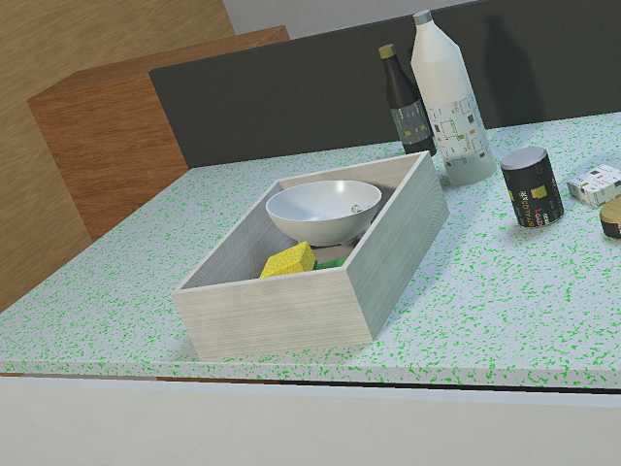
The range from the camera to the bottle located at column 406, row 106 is 2.1m.
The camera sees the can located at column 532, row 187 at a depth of 1.7m.
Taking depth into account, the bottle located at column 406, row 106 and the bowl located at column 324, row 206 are 0.3m apart.
